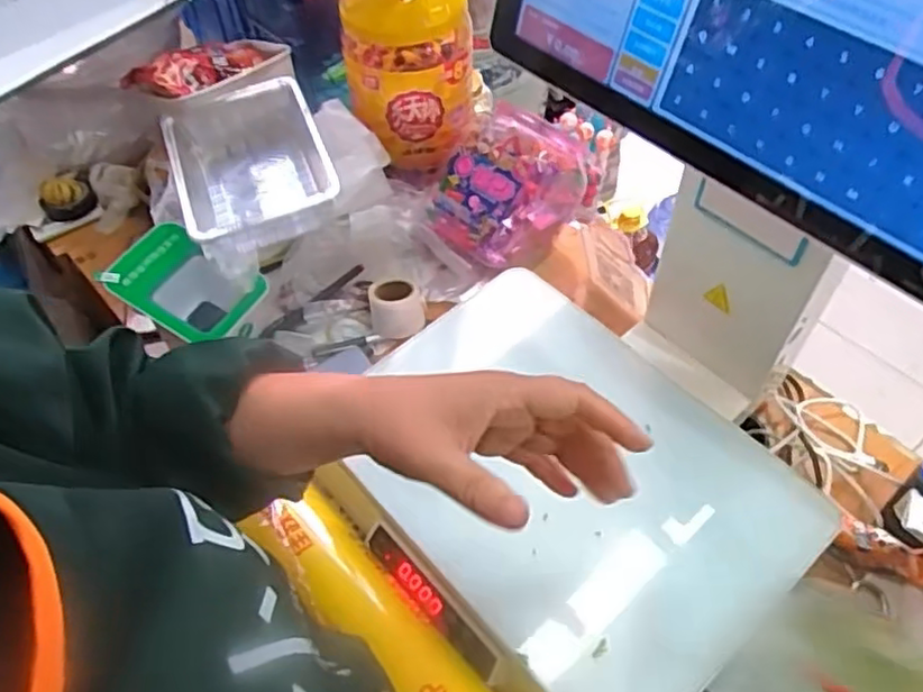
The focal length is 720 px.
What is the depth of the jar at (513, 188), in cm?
81.3
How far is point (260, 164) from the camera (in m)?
0.762
